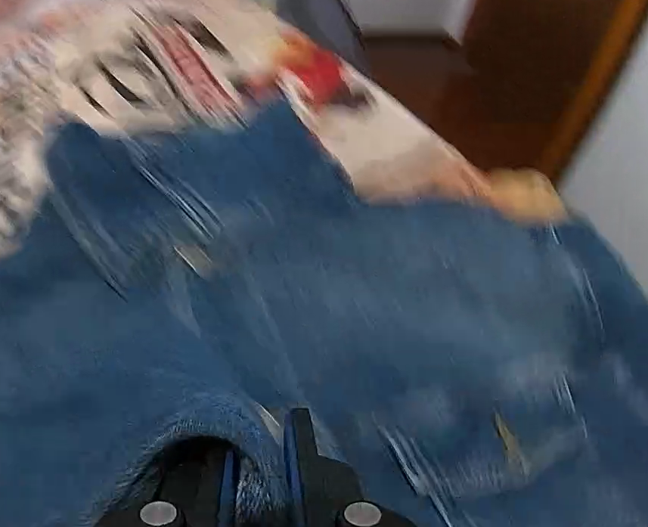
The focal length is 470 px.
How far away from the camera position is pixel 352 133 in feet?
1.455

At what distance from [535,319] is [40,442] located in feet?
0.946

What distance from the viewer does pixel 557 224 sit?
342 mm

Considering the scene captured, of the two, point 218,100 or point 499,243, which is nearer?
point 499,243

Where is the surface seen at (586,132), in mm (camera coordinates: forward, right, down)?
(1034, 684, -347)

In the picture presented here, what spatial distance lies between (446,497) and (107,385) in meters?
0.161

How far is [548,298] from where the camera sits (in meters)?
0.292

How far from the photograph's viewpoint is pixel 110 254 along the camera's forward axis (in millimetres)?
221

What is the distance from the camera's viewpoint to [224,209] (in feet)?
0.888

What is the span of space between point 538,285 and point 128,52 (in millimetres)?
417

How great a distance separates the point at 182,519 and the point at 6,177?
30.2cm

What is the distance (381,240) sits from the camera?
294 millimetres

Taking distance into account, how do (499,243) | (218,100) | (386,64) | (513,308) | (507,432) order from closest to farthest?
(507,432)
(513,308)
(499,243)
(218,100)
(386,64)

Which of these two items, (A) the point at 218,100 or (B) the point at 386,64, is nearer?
(A) the point at 218,100

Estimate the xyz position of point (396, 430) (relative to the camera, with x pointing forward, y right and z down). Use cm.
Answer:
(20.5, 3.5, 7.6)

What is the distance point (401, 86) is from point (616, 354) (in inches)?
59.39

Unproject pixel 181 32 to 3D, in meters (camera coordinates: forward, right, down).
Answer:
(0.446, -0.145, -0.255)

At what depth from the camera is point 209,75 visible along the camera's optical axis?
44.4cm

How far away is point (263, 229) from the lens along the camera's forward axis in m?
0.273

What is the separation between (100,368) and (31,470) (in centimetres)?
6.0

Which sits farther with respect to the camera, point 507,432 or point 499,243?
point 499,243

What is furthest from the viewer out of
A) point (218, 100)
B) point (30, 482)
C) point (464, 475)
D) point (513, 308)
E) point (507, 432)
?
point (218, 100)

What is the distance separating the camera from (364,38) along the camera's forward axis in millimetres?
1794
